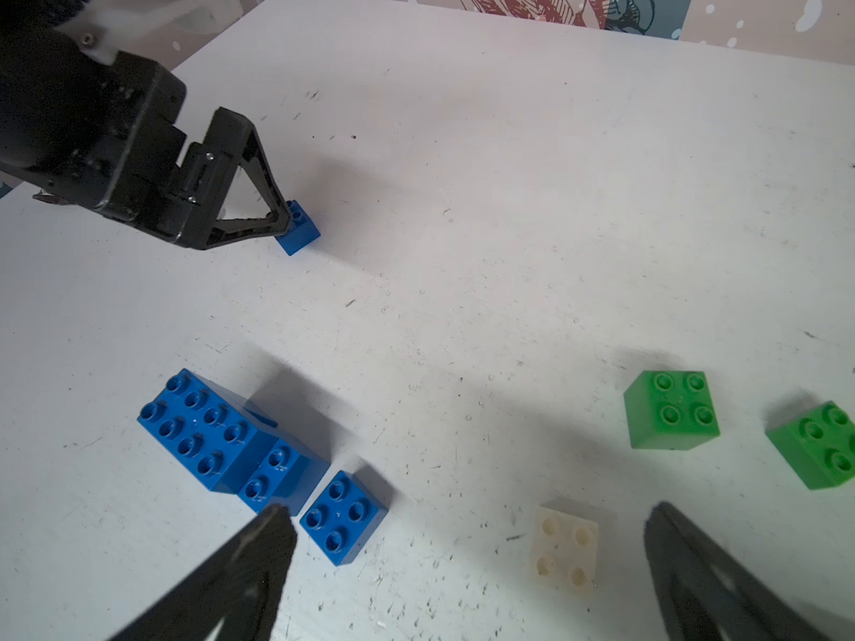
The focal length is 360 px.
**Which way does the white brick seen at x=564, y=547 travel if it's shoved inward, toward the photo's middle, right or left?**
Left.

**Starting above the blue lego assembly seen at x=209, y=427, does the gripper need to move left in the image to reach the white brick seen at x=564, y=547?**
No.

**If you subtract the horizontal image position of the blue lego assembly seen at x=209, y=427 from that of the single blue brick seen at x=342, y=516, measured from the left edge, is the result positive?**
Yes.

